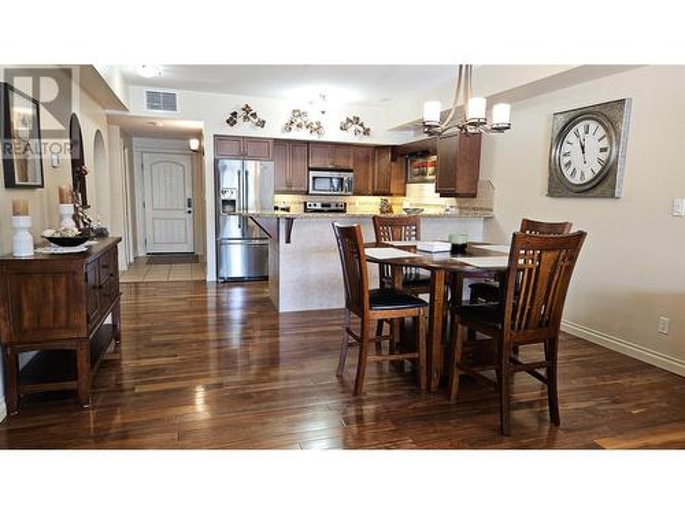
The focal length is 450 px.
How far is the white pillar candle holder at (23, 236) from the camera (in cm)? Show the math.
Endpoints: (22, 215), (23, 256)
True size ≈ 21.6 cm
Size in pixels = √((23 − 22)² + (256 − 215)²) = 41 px
Distance from the camera = focal length × true size / size in pixels = 450 × 21.6 / 41 = 237.1 cm
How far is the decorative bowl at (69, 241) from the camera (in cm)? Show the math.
Endpoints: (45, 239), (89, 237)
True size ≈ 25.5 cm
Size in pixels = √((89 − 45)² + (239 − 237)²) = 44 px
Distance from the camera = focal length × true size / size in pixels = 450 × 25.5 / 44 = 260.8 cm
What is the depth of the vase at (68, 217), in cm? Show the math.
Endpoints: (66, 203), (67, 228)
True size ≈ 15.7 cm
Size in pixels = √((67 − 66)² + (228 − 203)²) = 25 px
Distance from the camera = focal length × true size / size in pixels = 450 × 15.7 / 25 = 282.6 cm
